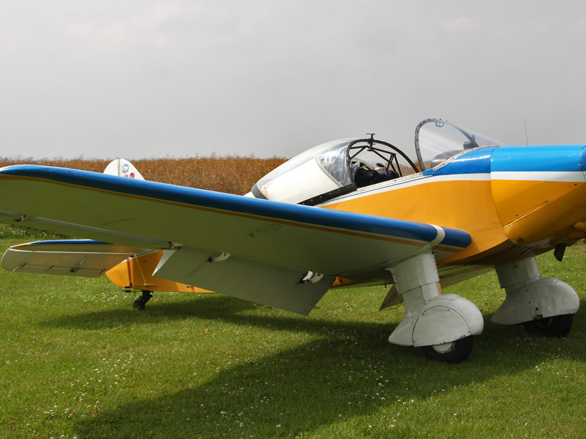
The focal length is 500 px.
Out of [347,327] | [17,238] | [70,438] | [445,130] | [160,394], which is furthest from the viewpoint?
[17,238]

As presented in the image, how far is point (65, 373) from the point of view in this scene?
4.76 m

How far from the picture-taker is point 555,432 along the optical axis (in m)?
3.17

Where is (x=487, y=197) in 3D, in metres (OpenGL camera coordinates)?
(1.83, 0.21, -4.64)

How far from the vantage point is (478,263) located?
5189 millimetres

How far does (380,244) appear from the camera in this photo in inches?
175

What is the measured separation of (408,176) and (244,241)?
1.98 meters

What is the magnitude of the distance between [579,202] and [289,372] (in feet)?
9.87

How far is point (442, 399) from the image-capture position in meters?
3.77

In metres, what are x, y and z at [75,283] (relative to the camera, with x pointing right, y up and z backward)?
(-4.32, -1.27, -10.08)

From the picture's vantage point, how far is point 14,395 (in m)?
4.20

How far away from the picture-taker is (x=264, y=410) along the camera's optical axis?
3769 millimetres

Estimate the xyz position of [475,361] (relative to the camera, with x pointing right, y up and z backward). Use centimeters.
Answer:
(173, -135, -463)

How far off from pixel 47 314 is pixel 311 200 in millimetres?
4483

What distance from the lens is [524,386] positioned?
3951 mm

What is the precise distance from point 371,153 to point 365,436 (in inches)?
146

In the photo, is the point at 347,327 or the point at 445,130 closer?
the point at 445,130

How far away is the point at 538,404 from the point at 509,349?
1.52m

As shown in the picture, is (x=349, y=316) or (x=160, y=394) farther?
(x=349, y=316)

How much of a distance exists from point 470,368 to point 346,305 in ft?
12.1

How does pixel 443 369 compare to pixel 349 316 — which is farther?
pixel 349 316

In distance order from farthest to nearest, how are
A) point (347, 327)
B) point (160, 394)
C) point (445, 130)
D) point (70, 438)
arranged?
1. point (347, 327)
2. point (445, 130)
3. point (160, 394)
4. point (70, 438)

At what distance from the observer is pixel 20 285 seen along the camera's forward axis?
9.43 metres
